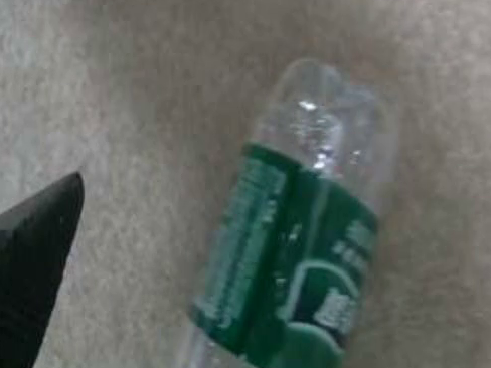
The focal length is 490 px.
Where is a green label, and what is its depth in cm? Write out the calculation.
Pixel: (278, 301)
Edge pixels: (214, 247), (359, 294)
Span in the image = sqrt((359 - 214)^2 + (294 - 247)^2) = 152 px
True span ≈ 5.1 cm
Distance = focal length * true span / span in the image = 490 * 5.1 / 152 = 16.4 cm
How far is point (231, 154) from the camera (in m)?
0.234
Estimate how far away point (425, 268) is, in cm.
20.3
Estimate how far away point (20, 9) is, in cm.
28.1
